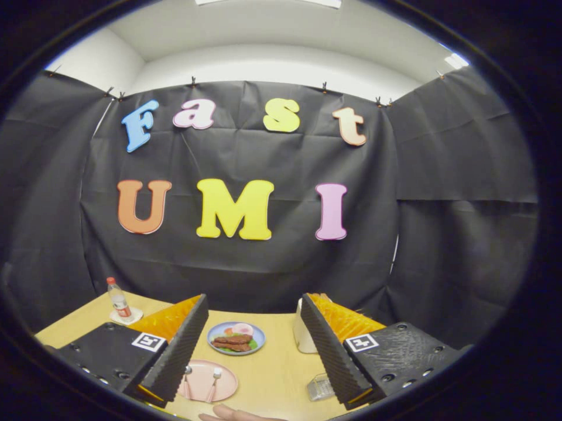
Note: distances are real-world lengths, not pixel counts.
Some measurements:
(1) how far between point (297, 276) and point (213, 192)
Solution: Close to 61.4 cm.
(2) From the camera, how far is point (381, 173)?
Solution: 94.5 cm from the camera.
(3) depth of point (394, 164)
Solution: It's about 94.0 cm away.
(4) Point (213, 192) is how far from the camera?
Solution: Maybe 83.0 cm.
(5) Can you tell how far point (283, 185) is from the camera?
Solution: The depth is 89.0 cm.
(6) Looking at this photo, what's the depth of point (297, 276)?
Solution: That's 87.9 cm.
(7) What's the straight distance from point (381, 173) over to point (283, 185)?
Solution: ~57.7 cm
